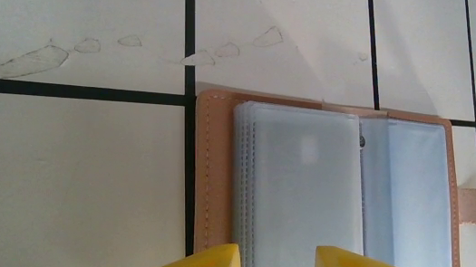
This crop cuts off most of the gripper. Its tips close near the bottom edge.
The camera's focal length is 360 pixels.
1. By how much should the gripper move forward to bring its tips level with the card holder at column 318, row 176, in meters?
approx. 0.051 m
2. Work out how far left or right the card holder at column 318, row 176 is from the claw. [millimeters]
17 mm to the right
